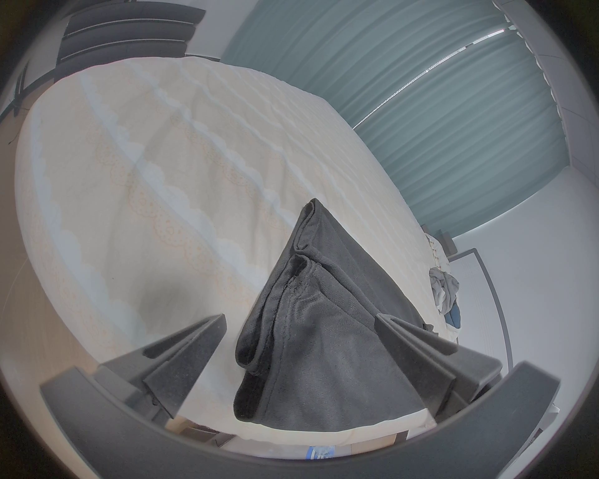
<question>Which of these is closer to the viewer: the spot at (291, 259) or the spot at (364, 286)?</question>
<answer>I'd say the spot at (291, 259).</answer>
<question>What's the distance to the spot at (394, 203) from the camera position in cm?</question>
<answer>Roughly 65.8 cm.</answer>
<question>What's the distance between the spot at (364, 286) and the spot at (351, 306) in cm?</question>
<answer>Somewhere around 4.9 cm.</answer>
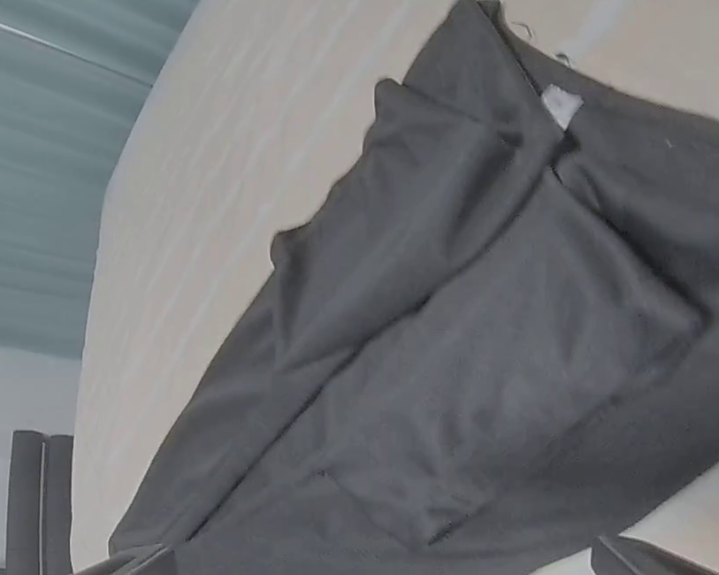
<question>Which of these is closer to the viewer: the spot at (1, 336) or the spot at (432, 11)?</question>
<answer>I'd say the spot at (432, 11).</answer>
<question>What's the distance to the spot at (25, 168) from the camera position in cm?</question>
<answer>Roughly 153.9 cm.</answer>
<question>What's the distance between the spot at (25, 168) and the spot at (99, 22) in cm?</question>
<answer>Somewhere around 65.1 cm.</answer>
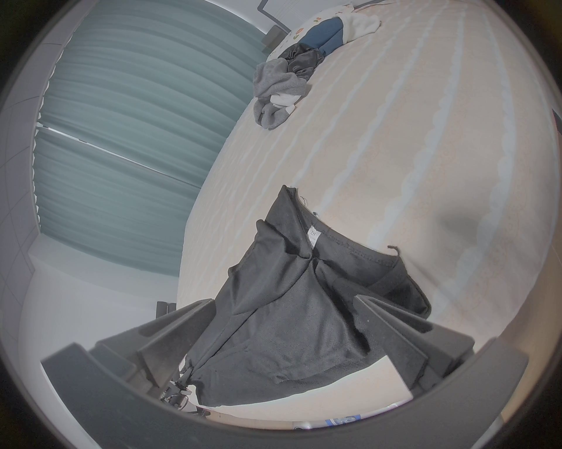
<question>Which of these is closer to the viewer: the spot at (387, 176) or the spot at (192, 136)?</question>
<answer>I'd say the spot at (387, 176).</answer>
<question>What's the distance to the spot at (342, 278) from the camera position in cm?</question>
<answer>Roughly 12.5 cm.</answer>
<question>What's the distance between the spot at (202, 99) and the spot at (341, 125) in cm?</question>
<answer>Somewhere around 151.0 cm.</answer>
